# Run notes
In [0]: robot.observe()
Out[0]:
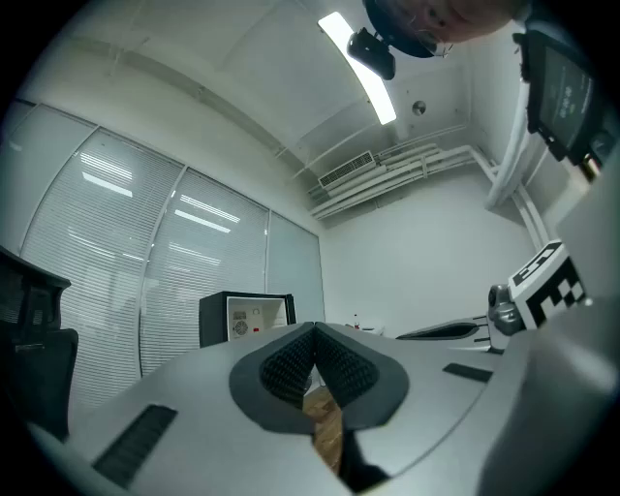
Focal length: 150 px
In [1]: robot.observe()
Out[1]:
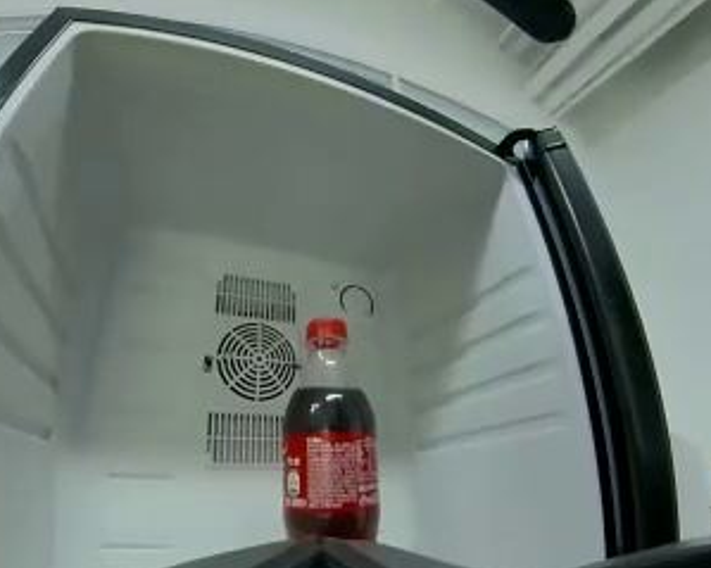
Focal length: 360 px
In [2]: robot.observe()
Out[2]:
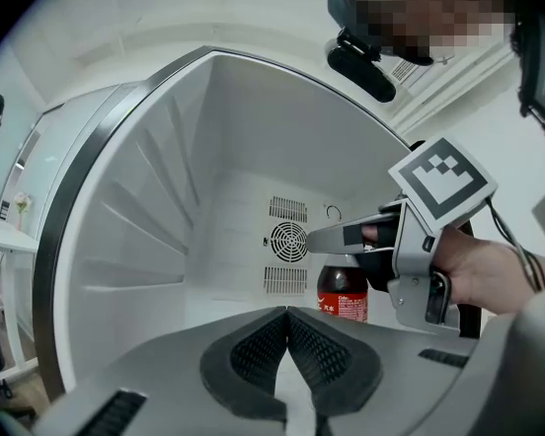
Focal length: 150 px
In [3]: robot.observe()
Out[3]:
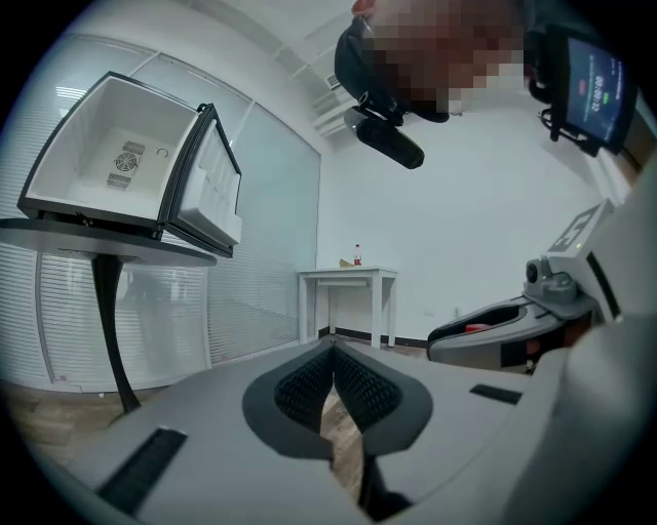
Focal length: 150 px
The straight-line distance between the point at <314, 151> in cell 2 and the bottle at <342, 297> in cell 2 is twenty-three centimetres.
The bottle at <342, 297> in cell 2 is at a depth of thirteen centimetres.
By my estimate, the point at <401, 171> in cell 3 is one hundred fifty centimetres from the camera.
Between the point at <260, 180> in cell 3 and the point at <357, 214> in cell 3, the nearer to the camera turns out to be the point at <260, 180> in cell 3.
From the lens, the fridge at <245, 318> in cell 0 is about eighty-two centimetres away.
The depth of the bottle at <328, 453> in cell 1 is nineteen centimetres.
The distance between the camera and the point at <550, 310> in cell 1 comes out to twenty-seven centimetres.
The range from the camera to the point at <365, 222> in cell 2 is twelve centimetres.
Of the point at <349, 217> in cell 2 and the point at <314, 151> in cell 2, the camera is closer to the point at <314, 151> in cell 2.
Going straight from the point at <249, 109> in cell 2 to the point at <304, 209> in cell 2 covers twenty-two centimetres.
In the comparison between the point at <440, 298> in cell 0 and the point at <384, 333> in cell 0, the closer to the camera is the point at <440, 298> in cell 0.
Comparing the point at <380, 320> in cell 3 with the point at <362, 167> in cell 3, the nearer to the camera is the point at <380, 320> in cell 3.
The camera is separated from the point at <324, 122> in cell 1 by twenty-eight centimetres.
